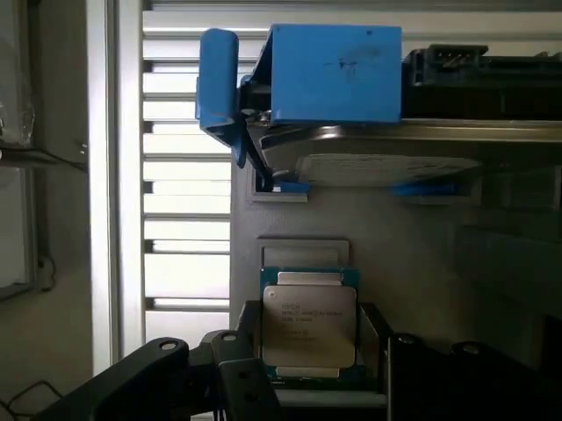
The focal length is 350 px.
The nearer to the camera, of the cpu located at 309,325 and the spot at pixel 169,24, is the cpu located at 309,325.
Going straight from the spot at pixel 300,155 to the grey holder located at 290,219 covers 12.0cm.
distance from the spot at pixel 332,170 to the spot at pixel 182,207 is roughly 12.8cm
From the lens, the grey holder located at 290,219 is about 22.2cm away.
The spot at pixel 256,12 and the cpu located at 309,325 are 19.7cm apart.
